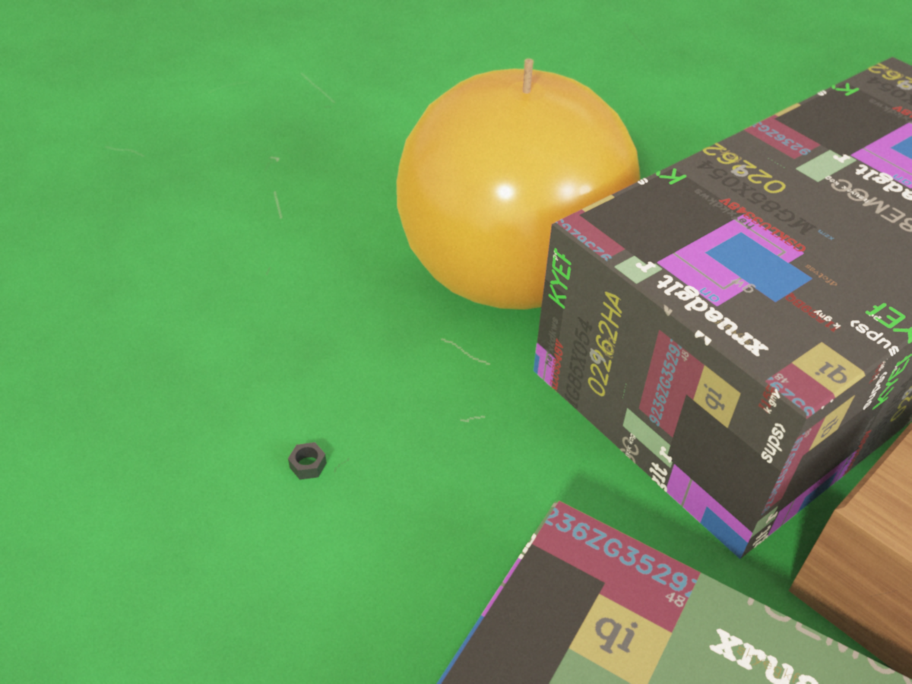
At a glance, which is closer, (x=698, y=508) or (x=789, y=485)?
(x=789, y=485)

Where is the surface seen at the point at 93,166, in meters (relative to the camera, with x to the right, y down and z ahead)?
(-0.150, -0.073, 0.375)

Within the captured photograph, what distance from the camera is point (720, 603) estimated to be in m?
0.213

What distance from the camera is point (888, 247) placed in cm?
24.9

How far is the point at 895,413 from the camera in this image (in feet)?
0.866

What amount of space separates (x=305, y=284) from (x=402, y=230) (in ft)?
0.152

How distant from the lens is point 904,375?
0.242 metres

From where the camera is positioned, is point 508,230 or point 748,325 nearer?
point 748,325

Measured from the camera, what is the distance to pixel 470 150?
0.885 feet

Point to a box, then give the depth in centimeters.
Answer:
[748, 308], 23.1 centimeters

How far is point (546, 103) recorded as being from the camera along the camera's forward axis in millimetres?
275

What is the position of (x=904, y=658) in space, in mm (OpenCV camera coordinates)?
(111, 79, 224)

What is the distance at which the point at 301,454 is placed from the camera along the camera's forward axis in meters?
0.271

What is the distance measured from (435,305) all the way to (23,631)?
16.2cm

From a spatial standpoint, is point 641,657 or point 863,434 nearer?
point 641,657

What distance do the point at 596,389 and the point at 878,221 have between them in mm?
93

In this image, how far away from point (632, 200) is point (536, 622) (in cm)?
12.3

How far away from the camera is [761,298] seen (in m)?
0.233
